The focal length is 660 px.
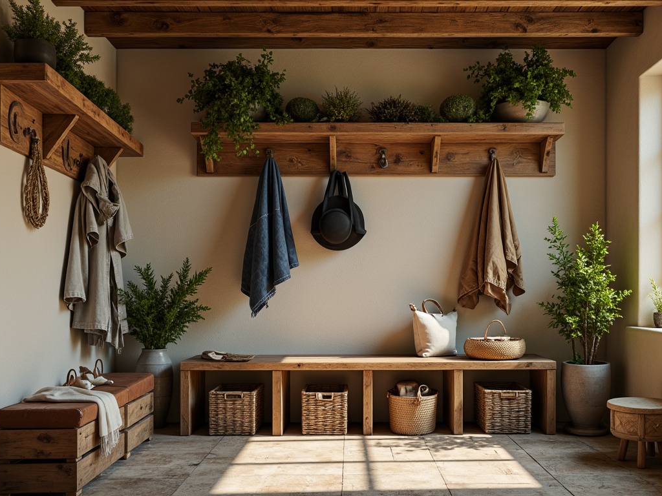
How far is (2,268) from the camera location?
10.3 feet

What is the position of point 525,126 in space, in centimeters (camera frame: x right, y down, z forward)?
(127, -80, 427)

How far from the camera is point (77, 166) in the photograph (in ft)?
13.1

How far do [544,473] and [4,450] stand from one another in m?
2.52

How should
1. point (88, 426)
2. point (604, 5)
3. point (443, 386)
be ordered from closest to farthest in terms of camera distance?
point (88, 426)
point (604, 5)
point (443, 386)

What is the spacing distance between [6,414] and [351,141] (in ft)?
8.78

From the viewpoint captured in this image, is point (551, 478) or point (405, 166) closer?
point (551, 478)

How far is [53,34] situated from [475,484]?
9.67 feet

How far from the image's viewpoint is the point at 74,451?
289cm

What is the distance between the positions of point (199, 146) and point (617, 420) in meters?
3.14

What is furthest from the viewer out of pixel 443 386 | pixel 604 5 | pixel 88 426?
pixel 443 386

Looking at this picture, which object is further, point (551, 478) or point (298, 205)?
point (298, 205)

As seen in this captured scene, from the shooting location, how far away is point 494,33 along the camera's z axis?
4156 millimetres

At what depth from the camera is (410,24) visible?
417 cm

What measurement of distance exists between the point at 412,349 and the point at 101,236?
85.4 inches

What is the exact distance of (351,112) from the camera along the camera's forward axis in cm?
433

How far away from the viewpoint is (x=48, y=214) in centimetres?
356

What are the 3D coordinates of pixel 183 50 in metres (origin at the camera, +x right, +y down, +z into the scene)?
(-1.04, -1.39, 4.68)

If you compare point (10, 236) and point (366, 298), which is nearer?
point (10, 236)

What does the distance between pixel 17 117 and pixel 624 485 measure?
340 centimetres

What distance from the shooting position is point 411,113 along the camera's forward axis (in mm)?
4301

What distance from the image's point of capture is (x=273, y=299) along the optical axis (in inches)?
181

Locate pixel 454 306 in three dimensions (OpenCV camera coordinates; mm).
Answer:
(860, 408, 4564)
